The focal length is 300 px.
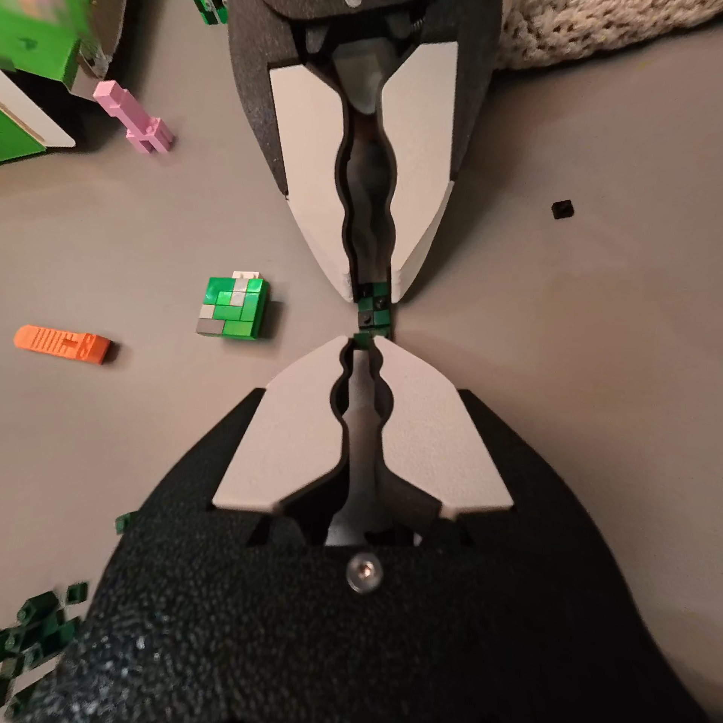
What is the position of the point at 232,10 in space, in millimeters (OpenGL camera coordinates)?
(-45, 122, -105)

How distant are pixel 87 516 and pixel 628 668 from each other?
0.22 m

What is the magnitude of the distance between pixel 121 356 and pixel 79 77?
21.1 cm

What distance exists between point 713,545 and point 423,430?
4.99 inches

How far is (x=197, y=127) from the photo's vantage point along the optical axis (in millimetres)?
227

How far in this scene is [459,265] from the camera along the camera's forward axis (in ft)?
0.53

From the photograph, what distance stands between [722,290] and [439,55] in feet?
0.51

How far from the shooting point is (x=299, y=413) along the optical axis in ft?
0.28

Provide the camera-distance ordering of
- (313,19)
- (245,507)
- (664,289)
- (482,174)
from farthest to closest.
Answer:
(482,174)
(664,289)
(313,19)
(245,507)

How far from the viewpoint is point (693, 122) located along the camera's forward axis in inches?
6.23

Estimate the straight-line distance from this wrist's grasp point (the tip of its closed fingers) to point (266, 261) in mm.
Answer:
86

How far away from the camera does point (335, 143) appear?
0.391ft

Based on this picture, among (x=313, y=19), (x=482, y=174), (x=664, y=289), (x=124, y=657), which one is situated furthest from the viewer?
(x=482, y=174)

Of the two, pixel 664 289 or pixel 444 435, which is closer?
pixel 444 435

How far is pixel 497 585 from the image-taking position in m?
0.05

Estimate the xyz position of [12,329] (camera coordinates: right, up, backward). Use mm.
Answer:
(-234, 21, -203)

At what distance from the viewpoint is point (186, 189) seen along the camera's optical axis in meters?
0.21

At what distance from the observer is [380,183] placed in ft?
0.60

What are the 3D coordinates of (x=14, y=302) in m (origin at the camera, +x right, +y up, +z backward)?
(-0.240, 0.041, -0.210)

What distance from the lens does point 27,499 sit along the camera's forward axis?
0.17 m

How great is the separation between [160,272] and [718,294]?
294mm

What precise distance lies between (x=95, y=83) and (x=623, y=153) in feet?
1.18

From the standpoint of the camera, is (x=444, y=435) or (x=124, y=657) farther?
(x=444, y=435)

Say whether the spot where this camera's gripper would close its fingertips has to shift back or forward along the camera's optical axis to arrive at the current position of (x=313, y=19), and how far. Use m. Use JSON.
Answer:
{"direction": "back", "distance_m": 0.042}

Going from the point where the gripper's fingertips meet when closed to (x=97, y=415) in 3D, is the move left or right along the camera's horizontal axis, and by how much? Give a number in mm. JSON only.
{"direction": "left", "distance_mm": 151}

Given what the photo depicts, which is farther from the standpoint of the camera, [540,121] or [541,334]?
[540,121]

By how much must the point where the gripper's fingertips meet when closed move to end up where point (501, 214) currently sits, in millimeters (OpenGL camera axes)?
(75, 71, -20)
